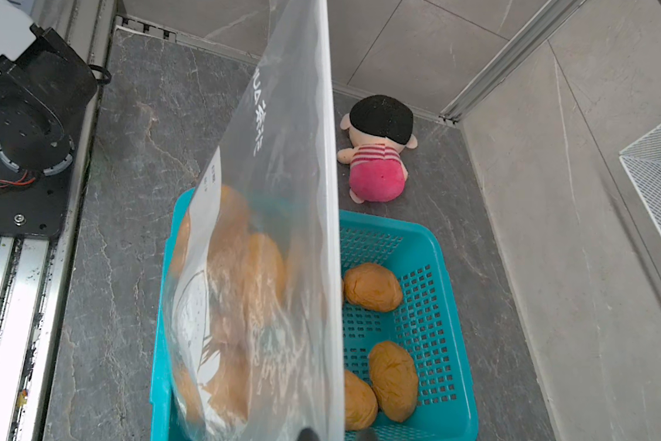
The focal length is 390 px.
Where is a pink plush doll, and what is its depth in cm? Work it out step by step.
Position in the image: (379, 118)
Edges: (374, 95), (380, 202)
Size in the image = sqrt((380 - 374)^2 + (202 - 95)^2) = 107 px
Physical size: about 17.4 cm
Depth = focal length * physical size / size in the image = 390 * 17.4 / 107 = 63.4 cm
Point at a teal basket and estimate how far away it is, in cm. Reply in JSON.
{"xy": [394, 243], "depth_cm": 55.6}
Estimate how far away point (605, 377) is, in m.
0.616
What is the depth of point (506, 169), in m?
0.824
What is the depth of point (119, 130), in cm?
51.4
